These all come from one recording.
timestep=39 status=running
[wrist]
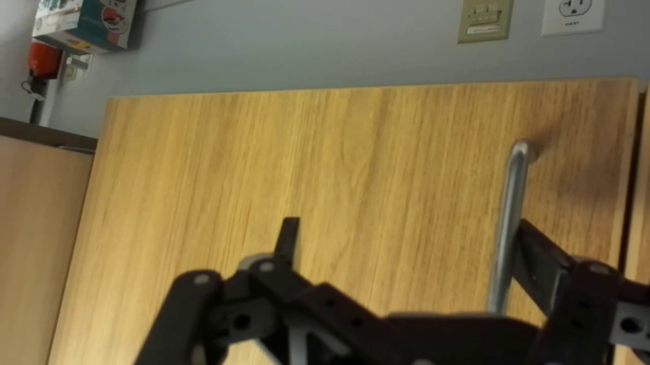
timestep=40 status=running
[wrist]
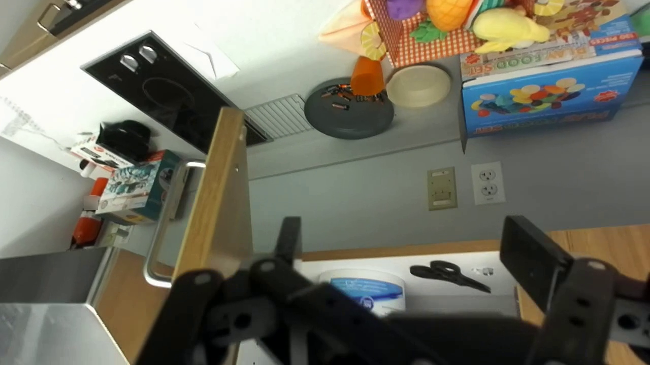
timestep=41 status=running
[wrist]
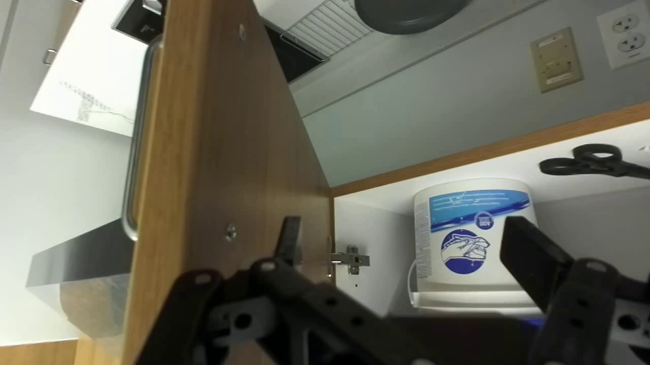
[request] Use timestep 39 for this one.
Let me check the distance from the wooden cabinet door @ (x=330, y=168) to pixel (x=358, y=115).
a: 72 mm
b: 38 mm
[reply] b: 38 mm
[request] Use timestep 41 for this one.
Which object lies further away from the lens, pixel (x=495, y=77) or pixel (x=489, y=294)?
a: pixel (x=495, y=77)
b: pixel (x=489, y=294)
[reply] a: pixel (x=495, y=77)
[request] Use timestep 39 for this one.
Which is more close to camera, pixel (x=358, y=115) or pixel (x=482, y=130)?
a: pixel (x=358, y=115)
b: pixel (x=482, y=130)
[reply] b: pixel (x=482, y=130)
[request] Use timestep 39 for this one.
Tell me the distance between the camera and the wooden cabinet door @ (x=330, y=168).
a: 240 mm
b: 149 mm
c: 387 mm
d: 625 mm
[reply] a: 240 mm
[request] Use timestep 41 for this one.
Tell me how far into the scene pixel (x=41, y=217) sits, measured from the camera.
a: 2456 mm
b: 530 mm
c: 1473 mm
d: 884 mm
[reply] c: 1473 mm
